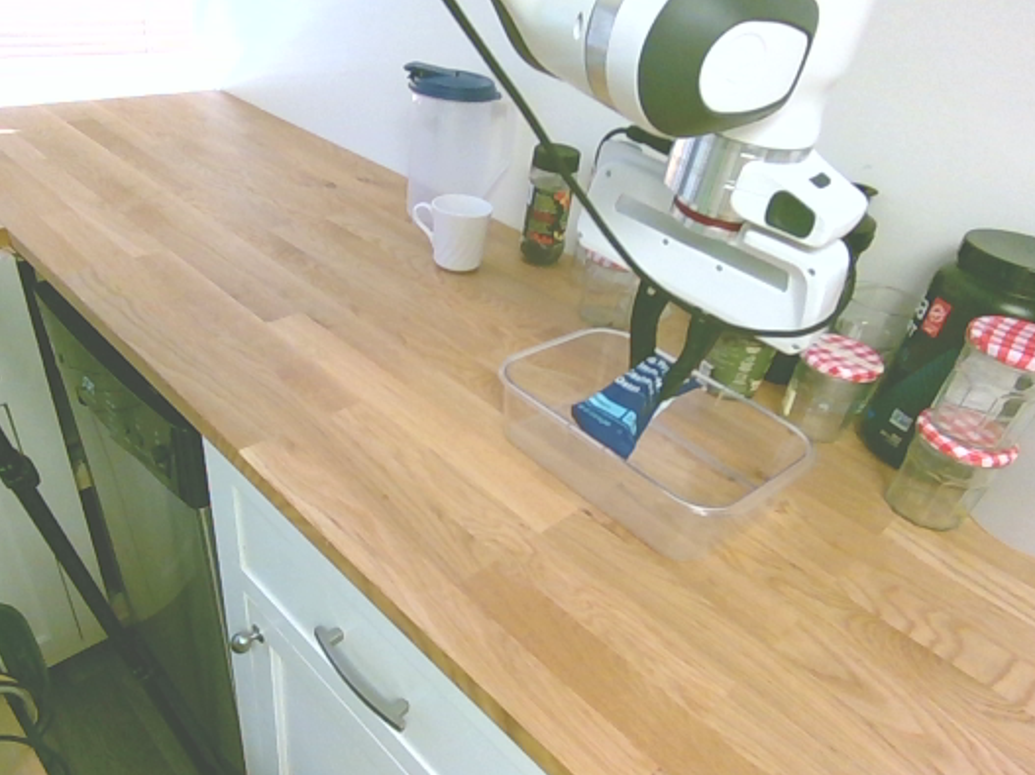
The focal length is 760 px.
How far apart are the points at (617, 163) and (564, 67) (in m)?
0.115
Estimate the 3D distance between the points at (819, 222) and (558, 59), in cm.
18.6
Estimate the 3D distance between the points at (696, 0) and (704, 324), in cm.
24.3
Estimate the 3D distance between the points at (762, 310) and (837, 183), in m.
0.090
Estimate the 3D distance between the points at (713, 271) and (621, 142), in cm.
12.1
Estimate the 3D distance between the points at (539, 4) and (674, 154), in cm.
13.1
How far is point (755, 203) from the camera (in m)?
0.482
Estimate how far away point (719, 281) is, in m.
0.539
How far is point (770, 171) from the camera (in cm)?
47.1
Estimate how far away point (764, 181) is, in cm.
47.2
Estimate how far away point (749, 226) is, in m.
0.499
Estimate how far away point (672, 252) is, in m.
0.555
